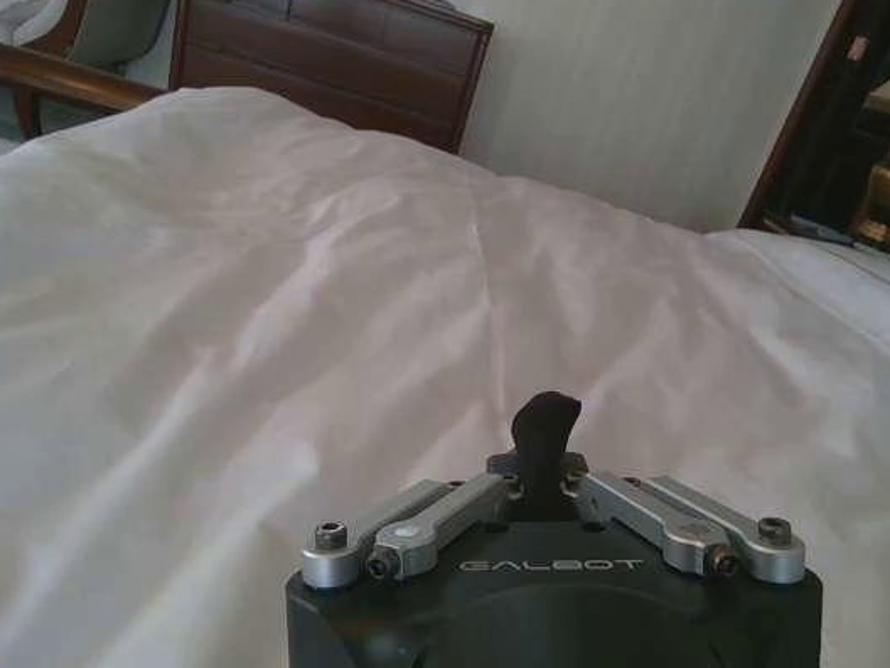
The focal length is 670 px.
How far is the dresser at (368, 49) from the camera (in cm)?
247.3
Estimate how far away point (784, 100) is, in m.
3.282
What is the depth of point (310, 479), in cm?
34.7
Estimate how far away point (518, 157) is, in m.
3.284
